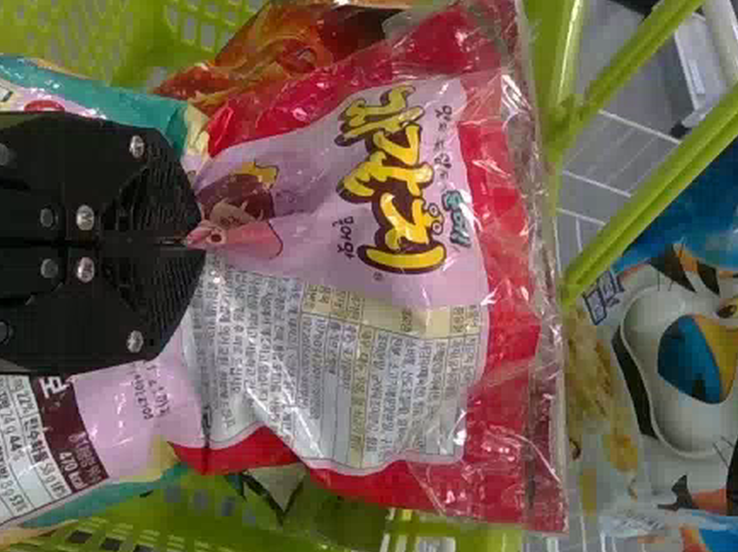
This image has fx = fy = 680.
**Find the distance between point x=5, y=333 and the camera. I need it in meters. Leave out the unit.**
0.115

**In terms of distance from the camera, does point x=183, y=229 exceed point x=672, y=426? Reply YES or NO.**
NO

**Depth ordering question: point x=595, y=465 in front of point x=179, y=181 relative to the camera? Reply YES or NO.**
NO

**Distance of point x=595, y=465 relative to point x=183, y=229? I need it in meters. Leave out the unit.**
0.364

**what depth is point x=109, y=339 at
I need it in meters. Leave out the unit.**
0.141

